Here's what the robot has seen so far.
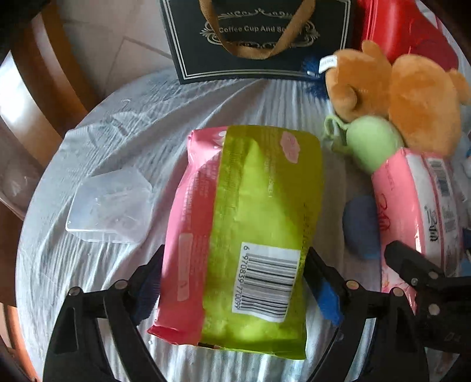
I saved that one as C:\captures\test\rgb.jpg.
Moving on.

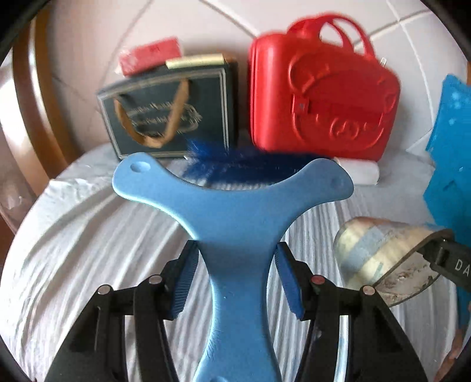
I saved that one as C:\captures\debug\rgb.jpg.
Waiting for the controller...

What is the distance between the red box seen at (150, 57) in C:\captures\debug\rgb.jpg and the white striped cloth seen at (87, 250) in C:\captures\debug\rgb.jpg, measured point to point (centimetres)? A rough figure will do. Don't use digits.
Thirty-three centimetres
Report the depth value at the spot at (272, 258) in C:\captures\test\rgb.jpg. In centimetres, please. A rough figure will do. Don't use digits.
Seven centimetres
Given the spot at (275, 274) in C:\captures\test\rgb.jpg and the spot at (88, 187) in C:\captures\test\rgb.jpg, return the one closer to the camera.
The spot at (275, 274) in C:\captures\test\rgb.jpg
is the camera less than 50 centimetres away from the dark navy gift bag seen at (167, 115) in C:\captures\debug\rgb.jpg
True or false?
True
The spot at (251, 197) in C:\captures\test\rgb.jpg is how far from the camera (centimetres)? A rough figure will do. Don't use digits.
Eight centimetres
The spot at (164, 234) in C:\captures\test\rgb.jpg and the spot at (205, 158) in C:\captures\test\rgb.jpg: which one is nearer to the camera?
The spot at (205, 158) in C:\captures\test\rgb.jpg
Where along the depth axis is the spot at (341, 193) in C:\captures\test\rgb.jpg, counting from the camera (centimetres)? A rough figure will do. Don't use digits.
Thirteen centimetres
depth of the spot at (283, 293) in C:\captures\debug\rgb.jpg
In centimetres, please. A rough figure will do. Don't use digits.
Seventeen centimetres
